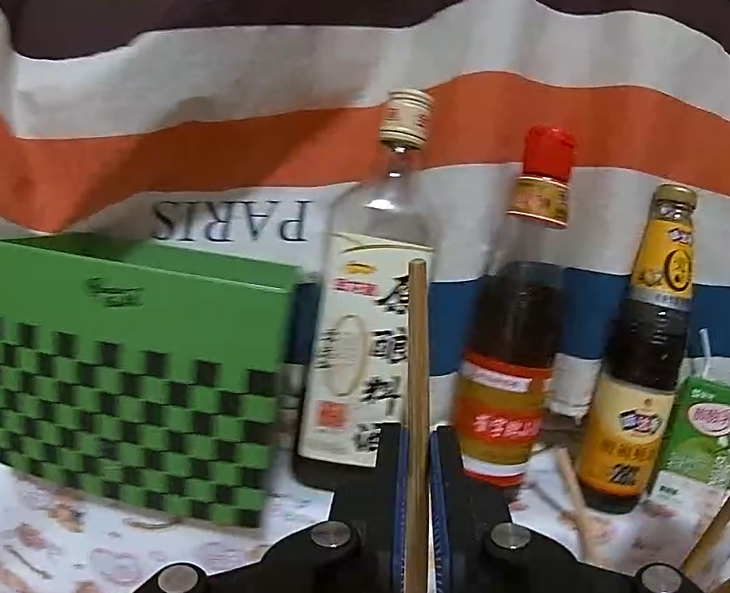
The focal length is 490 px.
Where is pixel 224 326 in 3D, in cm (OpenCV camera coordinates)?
(-6.7, 1.4, 22.6)

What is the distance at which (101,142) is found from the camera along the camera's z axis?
27.6 cm

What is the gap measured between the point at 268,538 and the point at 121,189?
0.248 metres

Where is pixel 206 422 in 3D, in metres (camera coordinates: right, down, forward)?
(-0.081, 0.062, 0.232)

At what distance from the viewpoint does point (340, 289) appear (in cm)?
28.5

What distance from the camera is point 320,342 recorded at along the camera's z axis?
0.950 ft

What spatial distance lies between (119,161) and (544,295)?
29.3 cm

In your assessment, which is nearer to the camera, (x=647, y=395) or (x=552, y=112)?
(x=647, y=395)

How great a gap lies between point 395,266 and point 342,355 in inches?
2.40

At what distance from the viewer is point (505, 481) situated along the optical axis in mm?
307

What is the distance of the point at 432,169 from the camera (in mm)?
318

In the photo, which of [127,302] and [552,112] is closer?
[127,302]

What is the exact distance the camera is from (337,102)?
1.150ft

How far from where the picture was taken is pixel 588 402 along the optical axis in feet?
1.117

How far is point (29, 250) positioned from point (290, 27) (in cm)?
21.2

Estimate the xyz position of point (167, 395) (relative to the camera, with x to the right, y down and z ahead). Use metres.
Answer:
(-0.099, 0.048, 0.228)

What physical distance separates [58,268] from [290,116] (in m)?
0.194

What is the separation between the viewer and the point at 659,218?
0.994ft

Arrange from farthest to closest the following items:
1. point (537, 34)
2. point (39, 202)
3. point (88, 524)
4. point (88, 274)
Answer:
point (537, 34), point (39, 202), point (88, 524), point (88, 274)

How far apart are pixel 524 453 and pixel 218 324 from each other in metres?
0.216

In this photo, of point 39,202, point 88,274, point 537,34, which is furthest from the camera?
point 537,34

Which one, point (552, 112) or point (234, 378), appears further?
point (552, 112)

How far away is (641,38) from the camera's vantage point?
0.288 metres
